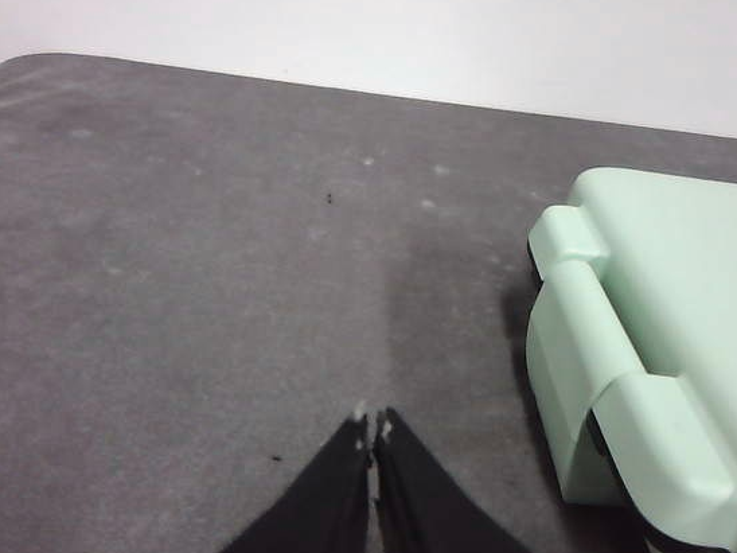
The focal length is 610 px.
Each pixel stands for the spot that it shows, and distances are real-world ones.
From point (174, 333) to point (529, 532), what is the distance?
190mm

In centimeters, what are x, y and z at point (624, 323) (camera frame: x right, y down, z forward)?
(10.2, 1.9, 24.2)

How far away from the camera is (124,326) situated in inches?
12.17

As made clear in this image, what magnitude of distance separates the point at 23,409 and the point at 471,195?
0.346 metres

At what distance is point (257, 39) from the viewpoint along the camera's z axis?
26.03 inches

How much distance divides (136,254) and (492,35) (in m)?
0.466

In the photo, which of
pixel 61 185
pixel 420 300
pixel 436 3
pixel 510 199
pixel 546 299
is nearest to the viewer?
pixel 546 299

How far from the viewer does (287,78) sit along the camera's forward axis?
68.4 centimetres

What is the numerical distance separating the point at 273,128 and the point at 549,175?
252 millimetres

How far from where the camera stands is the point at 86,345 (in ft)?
0.967

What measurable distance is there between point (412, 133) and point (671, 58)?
0.310 m

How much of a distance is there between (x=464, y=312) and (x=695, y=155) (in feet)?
1.411

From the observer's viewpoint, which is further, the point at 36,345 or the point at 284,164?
the point at 284,164

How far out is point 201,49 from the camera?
668 mm

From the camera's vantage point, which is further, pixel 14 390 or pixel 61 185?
pixel 61 185

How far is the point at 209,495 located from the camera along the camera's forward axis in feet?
0.771

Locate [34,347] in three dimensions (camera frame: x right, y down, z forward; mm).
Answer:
(-157, 34, 289)

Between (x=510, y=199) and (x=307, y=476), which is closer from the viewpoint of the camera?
(x=307, y=476)

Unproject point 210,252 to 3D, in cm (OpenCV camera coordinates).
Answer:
(-9.7, -1.5, 37.4)

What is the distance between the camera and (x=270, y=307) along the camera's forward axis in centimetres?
33.7

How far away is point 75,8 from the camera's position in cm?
64.6

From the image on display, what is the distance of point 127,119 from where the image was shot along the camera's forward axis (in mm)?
535

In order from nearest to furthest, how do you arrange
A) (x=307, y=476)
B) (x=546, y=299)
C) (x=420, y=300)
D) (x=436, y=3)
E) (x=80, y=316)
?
(x=307, y=476), (x=546, y=299), (x=80, y=316), (x=420, y=300), (x=436, y=3)
